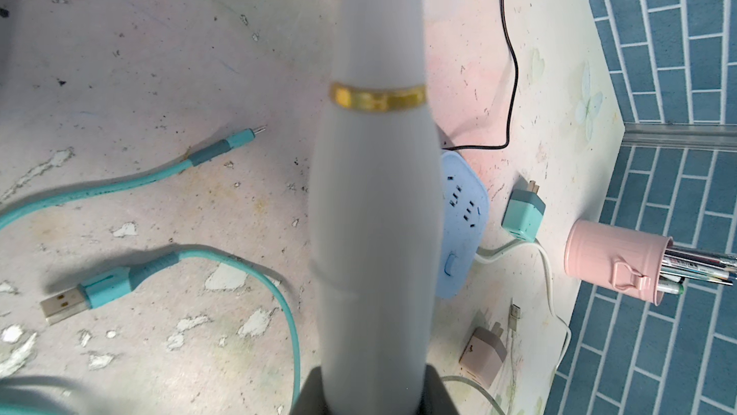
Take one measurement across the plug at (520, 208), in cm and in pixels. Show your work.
True size ≈ 4.2 cm
Edge pixels: (507, 204), (543, 215)
Size in pixels = √((543 - 507)² + (215 - 204)²) = 38 px
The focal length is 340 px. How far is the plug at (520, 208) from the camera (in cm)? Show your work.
Depth = focal length · true size / size in pixels = 340 · 4.2 / 38 = 37.6 cm
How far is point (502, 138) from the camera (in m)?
0.363
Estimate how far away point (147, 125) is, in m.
0.155
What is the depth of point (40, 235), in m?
0.136
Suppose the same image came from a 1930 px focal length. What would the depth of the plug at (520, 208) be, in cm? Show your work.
Depth = focal length · true size / size in pixels = 1930 · 4.2 / 38 = 213.3 cm
